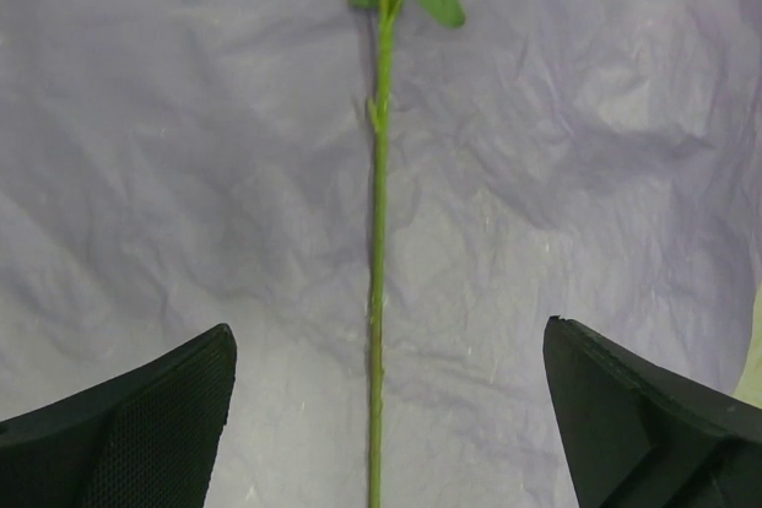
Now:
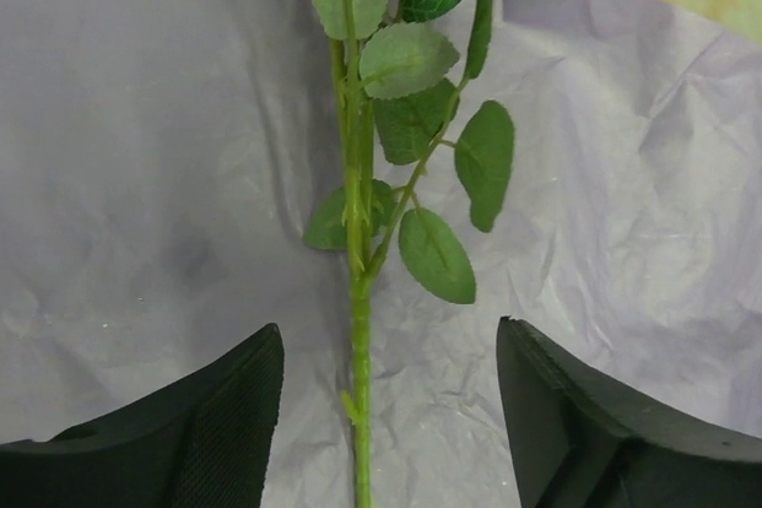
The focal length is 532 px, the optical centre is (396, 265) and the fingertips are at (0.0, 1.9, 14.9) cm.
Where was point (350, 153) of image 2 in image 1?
out of view
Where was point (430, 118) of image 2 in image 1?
out of view
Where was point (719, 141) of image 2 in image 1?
out of view
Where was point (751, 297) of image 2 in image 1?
[689, 122]
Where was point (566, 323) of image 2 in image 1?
[537, 108]
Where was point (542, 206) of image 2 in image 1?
[519, 14]
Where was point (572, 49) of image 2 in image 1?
out of view
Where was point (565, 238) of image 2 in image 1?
[536, 40]
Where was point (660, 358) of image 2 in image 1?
[613, 152]
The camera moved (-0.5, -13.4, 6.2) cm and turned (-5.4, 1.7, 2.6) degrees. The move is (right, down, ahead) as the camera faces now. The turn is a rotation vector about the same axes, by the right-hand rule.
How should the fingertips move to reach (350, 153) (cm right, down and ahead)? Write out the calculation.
In image 1: out of view, so can't triangulate
Estimated depth ≈ 14.5 cm
Right of the camera = (x − centre x) × depth ÷ focal length = (350 − 396) × 14.5 ÷ 532 = -1.3 cm
Down from the camera = (y − centre y) × depth ÷ focal length = (153 − 265) × 14.5 ÷ 532 = -3.1 cm
From the fingertips = (right, down, depth) − fingertips = (-1.3, -3.1, 14.5) − (0.0, 1.9, 14.9) = (-1.3, -5.0, -0.4) cm
If I closed now, would that point be between the fingertips? no
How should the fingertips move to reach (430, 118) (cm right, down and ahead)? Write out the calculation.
In image 1: out of view, so can't triangulate
Estimated depth ≈ 15.1 cm
Right of the camera = (x − centre x) × depth ÷ focal length = (430 − 396) × 15.1 ÷ 532 = 1.0 cm
Down from the camera = (y − centre y) × depth ÷ focal length = (118 − 265) × 15.1 ÷ 532 = -4.2 cm
From the fingertips = (right, down, depth) − fingertips = (1.0, -4.2, 15.1) − (0.0, 1.9, 14.9) = (1.0, -6.1, 0.2) cm
If I closed now, would that point be between the fingertips? no
